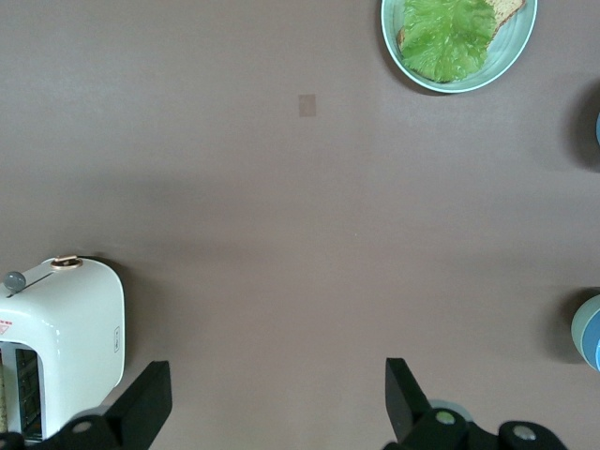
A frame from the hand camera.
- Would a 13 cm advance of the TCP along its approach vector fall short of the white toaster seen at [63, 319]? Yes or no?
- Yes
- Checking alignment with the white toaster seen at [63, 319]: does the arm go left or right?
- Left
